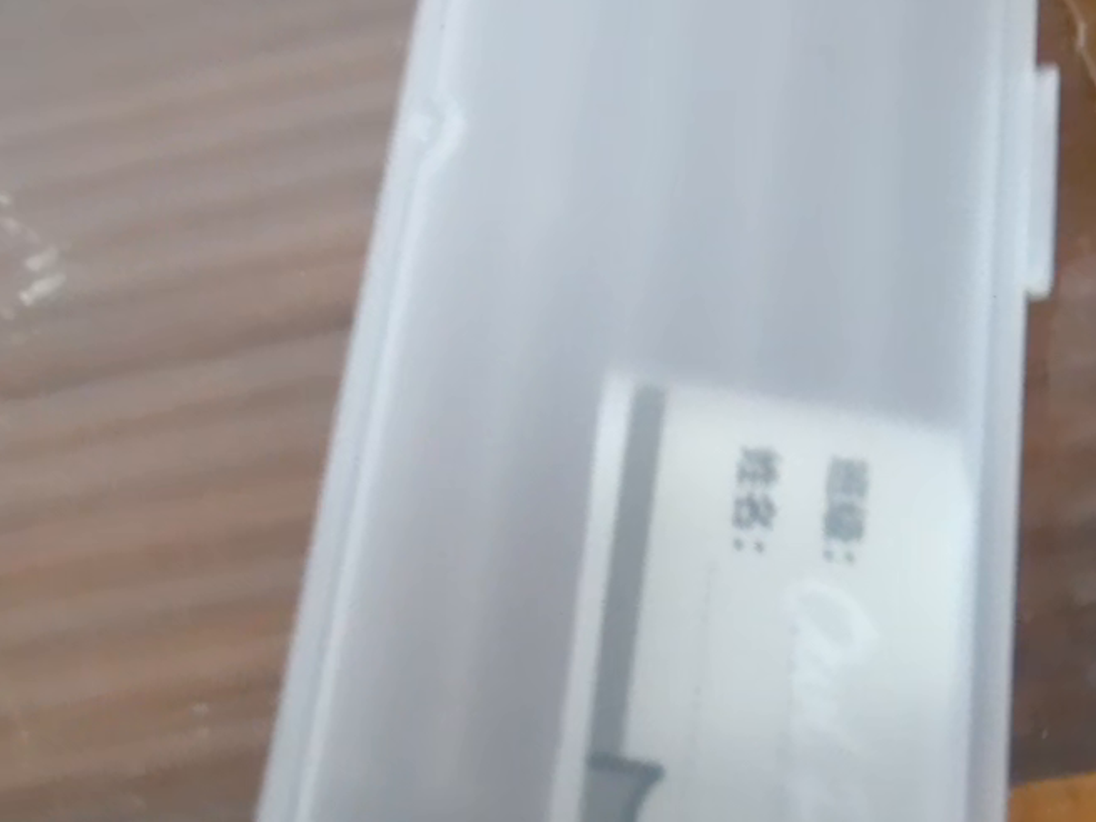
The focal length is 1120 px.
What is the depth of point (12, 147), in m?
0.196
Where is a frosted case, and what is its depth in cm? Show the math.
Location: (637, 779)
Opposite edges: (348, 366), (1017, 412)
Size in pixels = √((1017 - 348)² + (412 - 366)²) = 671 px
Actual size ≈ 7.7 cm
Distance from the camera = focal length · actual size / size in pixels = 1120 · 7.7 / 671 = 12.9 cm
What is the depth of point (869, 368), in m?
0.125
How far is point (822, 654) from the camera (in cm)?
11.7
